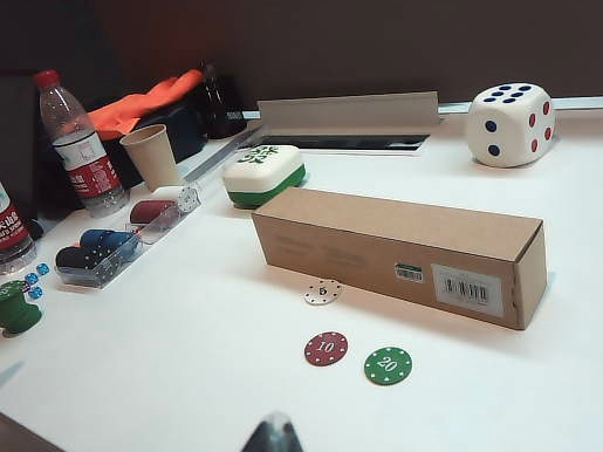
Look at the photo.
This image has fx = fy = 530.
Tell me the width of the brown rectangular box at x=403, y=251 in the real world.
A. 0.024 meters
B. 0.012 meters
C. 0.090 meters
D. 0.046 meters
C
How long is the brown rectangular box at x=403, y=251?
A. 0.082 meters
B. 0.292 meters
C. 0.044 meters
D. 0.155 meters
B
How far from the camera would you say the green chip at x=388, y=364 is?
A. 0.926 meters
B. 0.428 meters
B
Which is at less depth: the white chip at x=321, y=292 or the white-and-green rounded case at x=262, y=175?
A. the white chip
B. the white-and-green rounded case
A
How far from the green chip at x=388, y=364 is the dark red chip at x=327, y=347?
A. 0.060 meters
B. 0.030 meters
A
